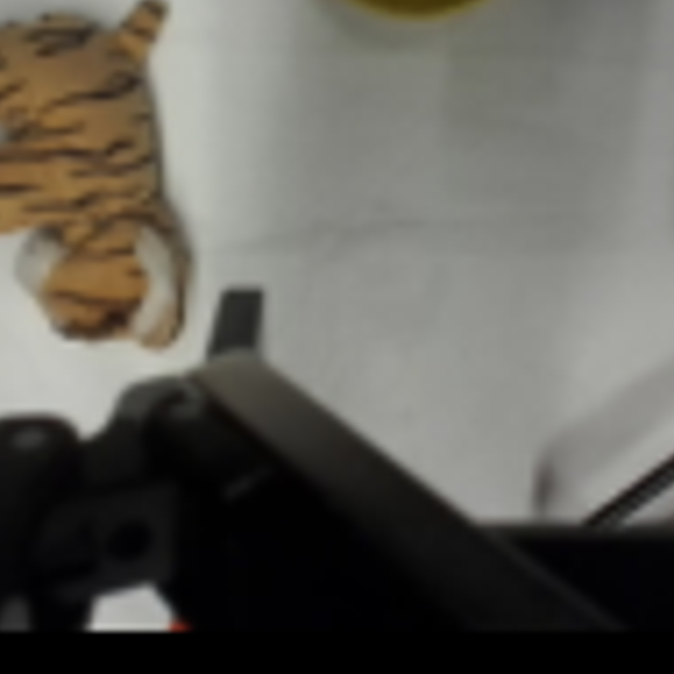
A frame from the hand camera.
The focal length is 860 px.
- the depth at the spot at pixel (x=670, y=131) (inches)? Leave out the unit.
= 14.0
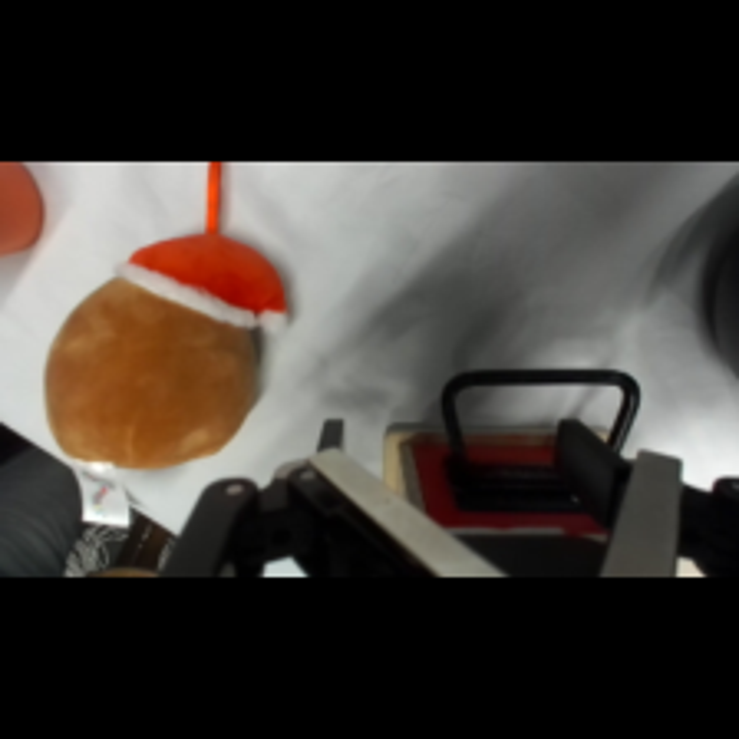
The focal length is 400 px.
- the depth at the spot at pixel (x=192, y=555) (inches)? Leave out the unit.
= 3.2
